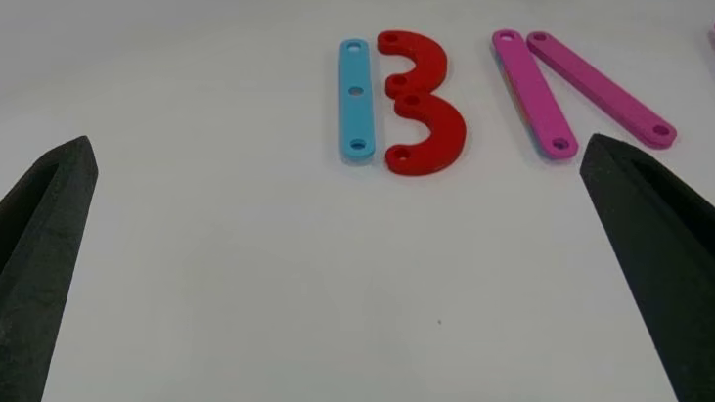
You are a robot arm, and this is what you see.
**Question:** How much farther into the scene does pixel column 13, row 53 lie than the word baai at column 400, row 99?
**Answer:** About 0.060 meters

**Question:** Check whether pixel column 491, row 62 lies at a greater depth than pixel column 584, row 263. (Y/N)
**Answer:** Y

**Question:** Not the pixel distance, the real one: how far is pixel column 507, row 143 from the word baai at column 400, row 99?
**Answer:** About 0.069 meters

